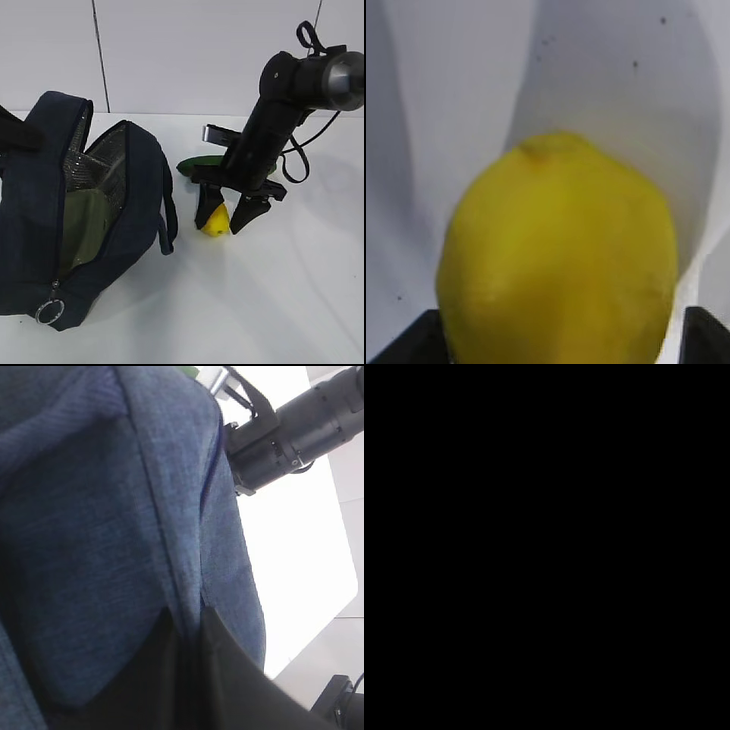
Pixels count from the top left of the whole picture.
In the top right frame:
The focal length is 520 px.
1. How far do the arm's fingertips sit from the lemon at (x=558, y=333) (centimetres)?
2.0
